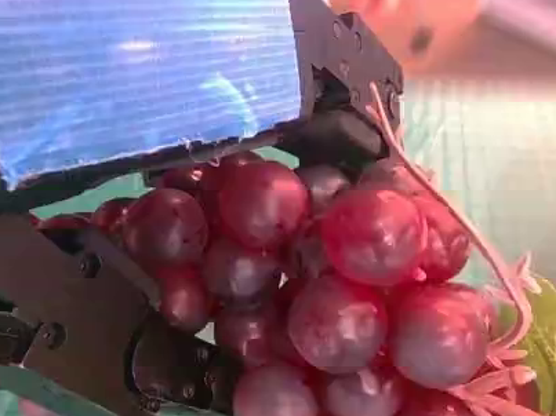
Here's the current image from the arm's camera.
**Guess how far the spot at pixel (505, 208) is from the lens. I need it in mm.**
258 mm

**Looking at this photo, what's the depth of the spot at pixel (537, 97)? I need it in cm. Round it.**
33 cm

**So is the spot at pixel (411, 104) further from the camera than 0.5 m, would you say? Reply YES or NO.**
NO

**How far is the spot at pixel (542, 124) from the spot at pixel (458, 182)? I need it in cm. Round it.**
8 cm

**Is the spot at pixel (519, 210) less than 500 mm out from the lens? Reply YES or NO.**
YES

